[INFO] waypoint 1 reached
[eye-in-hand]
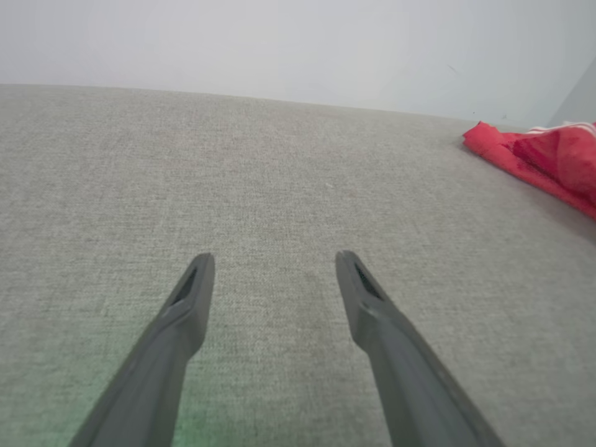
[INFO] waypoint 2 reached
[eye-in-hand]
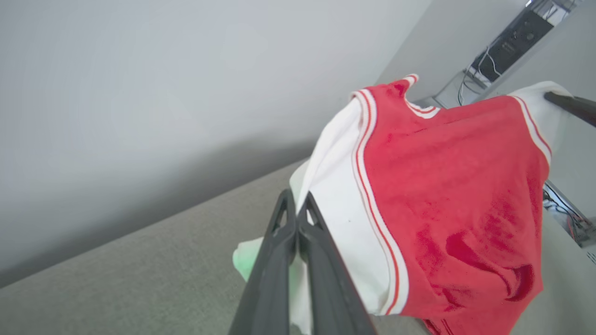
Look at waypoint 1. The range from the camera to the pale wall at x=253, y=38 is 417 millimeters.
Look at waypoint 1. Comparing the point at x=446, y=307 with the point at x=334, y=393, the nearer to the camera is the point at x=334, y=393.
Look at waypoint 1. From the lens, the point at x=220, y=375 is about 106 millimeters away.
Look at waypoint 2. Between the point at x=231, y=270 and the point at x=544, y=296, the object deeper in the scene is the point at x=544, y=296.
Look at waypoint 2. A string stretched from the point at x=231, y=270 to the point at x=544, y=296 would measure 499 millimeters.
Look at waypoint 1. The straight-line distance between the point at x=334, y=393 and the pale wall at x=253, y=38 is 451 millimeters.
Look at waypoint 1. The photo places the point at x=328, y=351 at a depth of 118 millimeters.
